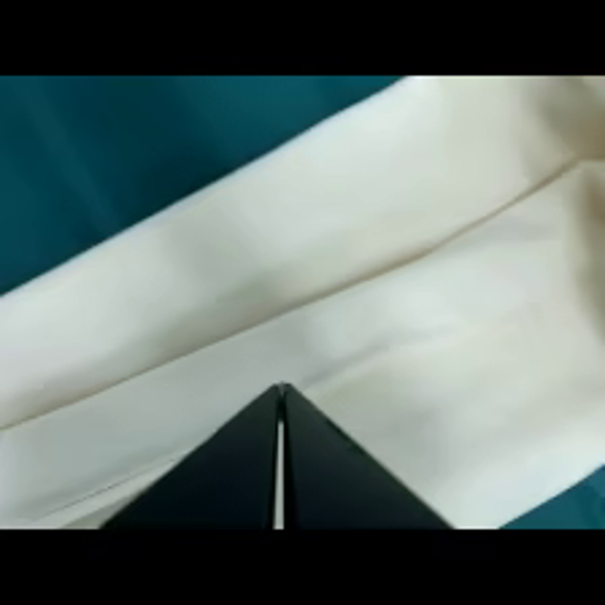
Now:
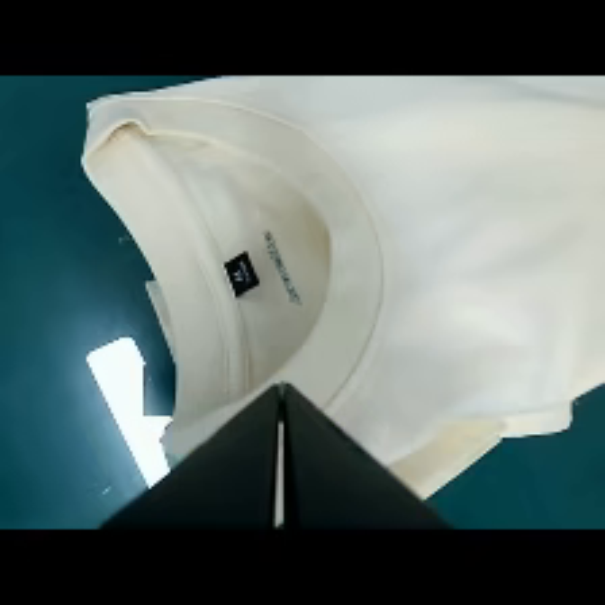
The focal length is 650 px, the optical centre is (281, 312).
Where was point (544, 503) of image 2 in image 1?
out of view
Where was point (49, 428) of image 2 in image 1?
out of view
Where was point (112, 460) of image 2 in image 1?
out of view
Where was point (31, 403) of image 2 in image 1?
out of view
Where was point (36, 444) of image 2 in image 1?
out of view
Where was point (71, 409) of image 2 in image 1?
out of view
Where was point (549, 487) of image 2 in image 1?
out of view
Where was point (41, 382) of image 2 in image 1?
out of view
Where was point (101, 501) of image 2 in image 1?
out of view
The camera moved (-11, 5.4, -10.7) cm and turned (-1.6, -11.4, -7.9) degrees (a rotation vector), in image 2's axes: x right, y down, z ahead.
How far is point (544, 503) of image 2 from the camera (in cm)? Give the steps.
Same point in image 1: out of view, so can't triangulate
Depth by eye ≈ 34.6 cm
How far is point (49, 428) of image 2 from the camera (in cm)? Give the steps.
Same point in image 1: out of view, so can't triangulate
Depth by eye ≈ 32.1 cm
